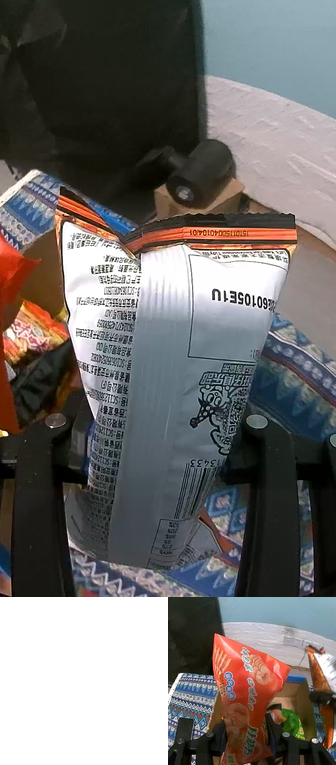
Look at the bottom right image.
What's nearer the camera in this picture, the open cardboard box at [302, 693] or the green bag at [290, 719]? The green bag.
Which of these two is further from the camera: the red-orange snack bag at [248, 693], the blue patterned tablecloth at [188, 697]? The blue patterned tablecloth.
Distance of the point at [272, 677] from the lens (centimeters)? 8.9 centimetres.
